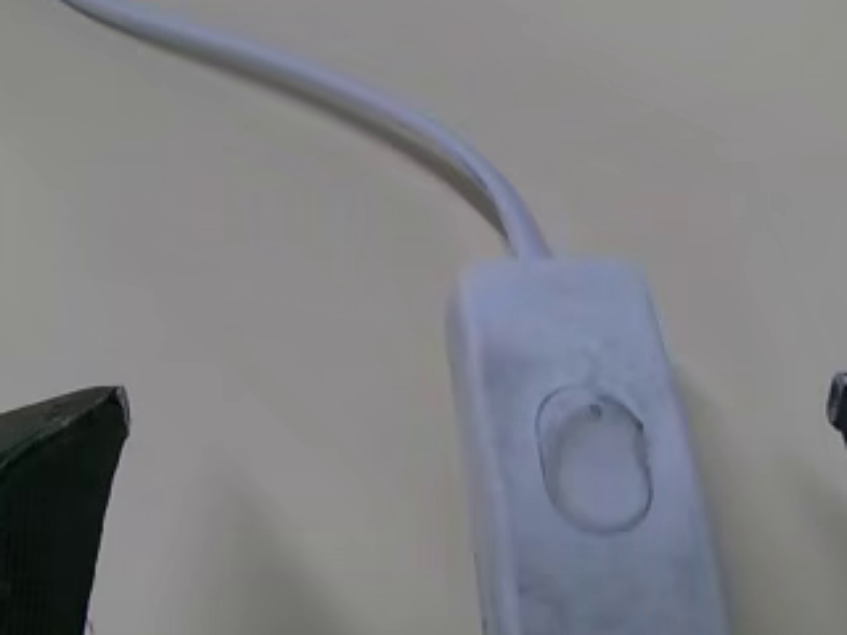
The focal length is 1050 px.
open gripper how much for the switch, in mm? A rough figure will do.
12

